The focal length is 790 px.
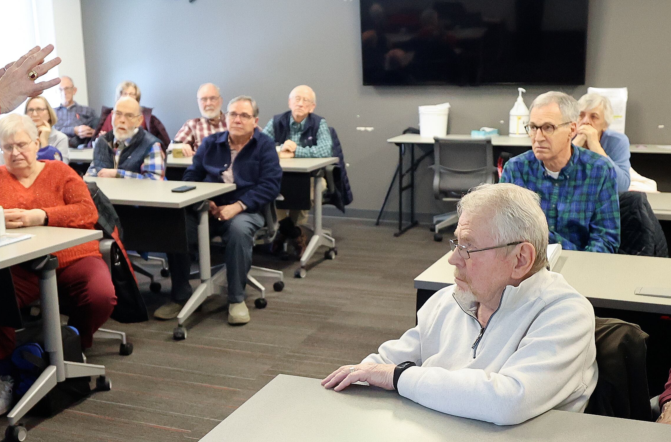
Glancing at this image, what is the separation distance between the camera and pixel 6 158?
3743 mm

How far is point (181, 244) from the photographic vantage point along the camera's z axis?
4.76 m

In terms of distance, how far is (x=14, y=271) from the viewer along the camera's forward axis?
3.52m

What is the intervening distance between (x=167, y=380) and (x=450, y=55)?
15.6ft

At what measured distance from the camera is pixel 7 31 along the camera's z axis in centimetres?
844

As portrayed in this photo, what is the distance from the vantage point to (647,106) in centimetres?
693

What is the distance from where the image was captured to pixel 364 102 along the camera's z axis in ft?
26.2

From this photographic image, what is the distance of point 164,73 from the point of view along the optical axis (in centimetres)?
875

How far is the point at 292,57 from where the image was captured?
8.18m

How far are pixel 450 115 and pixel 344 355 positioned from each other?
414 centimetres

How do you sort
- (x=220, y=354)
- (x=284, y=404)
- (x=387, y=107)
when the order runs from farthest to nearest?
(x=387, y=107), (x=220, y=354), (x=284, y=404)

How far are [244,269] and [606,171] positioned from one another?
2.38 meters

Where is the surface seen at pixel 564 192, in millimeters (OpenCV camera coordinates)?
(940, -114, 3209)

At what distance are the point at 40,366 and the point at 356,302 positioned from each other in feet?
6.92

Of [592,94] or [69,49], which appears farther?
[69,49]

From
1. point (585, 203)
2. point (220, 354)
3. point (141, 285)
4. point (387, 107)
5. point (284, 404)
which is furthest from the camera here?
point (387, 107)

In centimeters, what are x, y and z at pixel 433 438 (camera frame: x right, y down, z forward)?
(18, 40, 142)

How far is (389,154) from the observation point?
311 inches

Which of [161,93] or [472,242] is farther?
[161,93]

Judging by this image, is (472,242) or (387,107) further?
(387,107)

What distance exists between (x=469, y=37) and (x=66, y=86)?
4.02 m

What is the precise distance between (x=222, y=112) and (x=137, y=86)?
3.92 ft

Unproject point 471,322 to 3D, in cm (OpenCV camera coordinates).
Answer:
(30, 22, 172)
